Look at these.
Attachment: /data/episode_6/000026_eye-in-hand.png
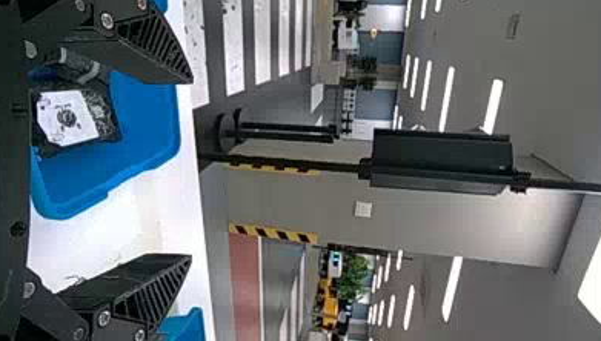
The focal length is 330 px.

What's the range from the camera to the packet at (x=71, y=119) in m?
0.37
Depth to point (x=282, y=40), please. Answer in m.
4.10
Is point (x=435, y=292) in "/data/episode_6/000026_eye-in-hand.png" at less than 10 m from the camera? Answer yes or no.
Yes.
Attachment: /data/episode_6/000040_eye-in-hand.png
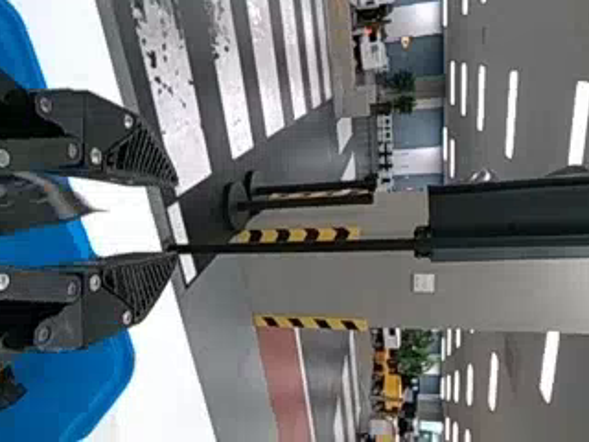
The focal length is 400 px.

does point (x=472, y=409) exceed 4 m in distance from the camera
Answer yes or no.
Yes.
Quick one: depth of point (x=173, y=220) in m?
1.93
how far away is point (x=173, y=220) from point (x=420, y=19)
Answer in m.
12.77
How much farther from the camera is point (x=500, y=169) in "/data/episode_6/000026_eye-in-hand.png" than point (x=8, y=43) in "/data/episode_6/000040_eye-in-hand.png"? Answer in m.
1.39
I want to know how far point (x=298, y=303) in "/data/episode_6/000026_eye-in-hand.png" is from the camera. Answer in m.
7.33
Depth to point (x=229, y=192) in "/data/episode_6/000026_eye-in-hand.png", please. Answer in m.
2.84
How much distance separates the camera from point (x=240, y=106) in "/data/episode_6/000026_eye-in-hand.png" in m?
3.05
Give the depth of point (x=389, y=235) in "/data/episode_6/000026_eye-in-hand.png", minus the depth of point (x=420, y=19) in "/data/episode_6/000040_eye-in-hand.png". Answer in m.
-9.45
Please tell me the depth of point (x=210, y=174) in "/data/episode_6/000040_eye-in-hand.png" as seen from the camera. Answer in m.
2.30
